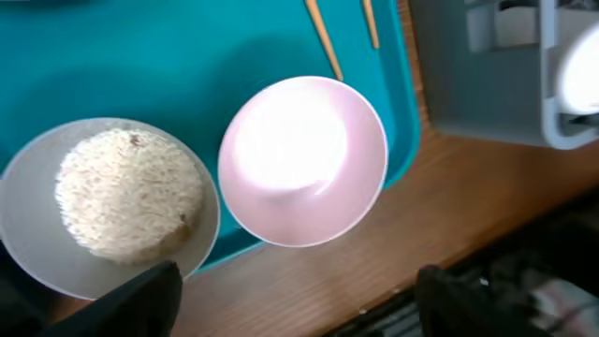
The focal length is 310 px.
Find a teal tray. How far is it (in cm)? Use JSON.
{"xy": [140, 65], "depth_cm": 20.6}
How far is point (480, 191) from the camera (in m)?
0.324
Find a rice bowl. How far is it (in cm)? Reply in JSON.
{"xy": [22, 233], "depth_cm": 17.8}
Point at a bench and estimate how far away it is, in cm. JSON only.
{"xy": [449, 215], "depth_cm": 32.1}
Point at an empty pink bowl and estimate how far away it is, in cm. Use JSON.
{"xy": [303, 160], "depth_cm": 24.9}
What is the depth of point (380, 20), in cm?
23.8
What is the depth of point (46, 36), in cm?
18.7
